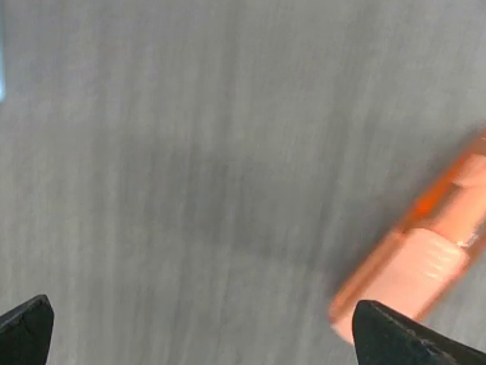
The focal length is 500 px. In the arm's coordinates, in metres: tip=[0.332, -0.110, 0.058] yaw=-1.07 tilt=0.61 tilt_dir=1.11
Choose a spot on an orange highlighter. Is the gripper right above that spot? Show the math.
Orange highlighter: pixel (457, 217)
Where the gripper would land: (254, 252)
Offset right in the image ≈ 0.065 m
Offset up in the image ≈ 0.026 m
Image right, in the arm's axes = (cos(yaw), sin(yaw)) = (cos(-1.07), sin(-1.07)) = (0.480, -0.877)
Image up, in the arm's axes = (-sin(yaw), cos(yaw)) = (0.877, 0.480)
Move = offset right · image right + offset up · image up = 0.065 · (0.480, -0.877) + 0.026 · (0.877, 0.480) = (0.054, -0.045) m
Target = tip + move = (0.332, -0.110) + (0.054, -0.045) = (0.386, -0.155) m
Distance to move = √(0.054² + (-0.045)²) = 0.070 m
Lined up (within 0.02 m)? 0.070 ≥ 0.02, so no
